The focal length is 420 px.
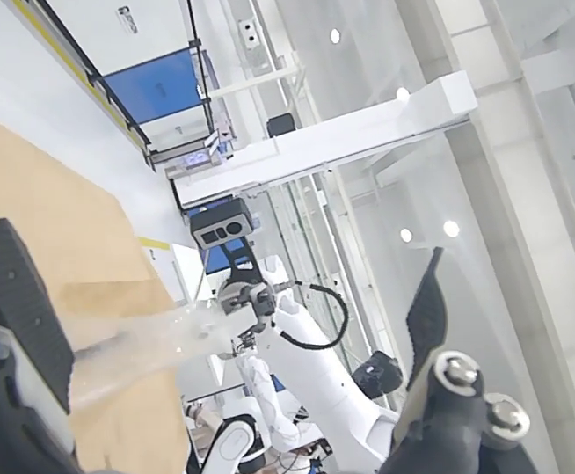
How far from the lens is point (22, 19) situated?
2357 millimetres

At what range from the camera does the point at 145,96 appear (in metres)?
4.051

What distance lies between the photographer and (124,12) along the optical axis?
113.03 inches

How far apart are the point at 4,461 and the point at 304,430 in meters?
1.896

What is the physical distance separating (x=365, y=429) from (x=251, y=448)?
5.340 feet

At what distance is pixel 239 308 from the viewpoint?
1.416 feet

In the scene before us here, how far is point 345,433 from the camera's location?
58.9 centimetres

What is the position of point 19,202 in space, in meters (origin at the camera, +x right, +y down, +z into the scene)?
(-0.124, -0.016, 0.179)

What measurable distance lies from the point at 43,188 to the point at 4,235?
5.51 inches

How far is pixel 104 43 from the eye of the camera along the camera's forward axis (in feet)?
10.229

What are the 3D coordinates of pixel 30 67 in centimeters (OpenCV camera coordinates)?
(-154.7, -103.4, 231.4)

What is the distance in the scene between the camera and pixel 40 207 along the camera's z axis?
0.659 feet

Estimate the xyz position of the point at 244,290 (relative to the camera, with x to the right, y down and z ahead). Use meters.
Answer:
(-0.045, 0.058, 0.455)

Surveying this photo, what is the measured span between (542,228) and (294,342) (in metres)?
4.560

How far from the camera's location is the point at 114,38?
3.093 meters

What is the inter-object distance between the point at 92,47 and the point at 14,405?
3.753m

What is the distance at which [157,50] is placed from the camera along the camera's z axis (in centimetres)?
341.2
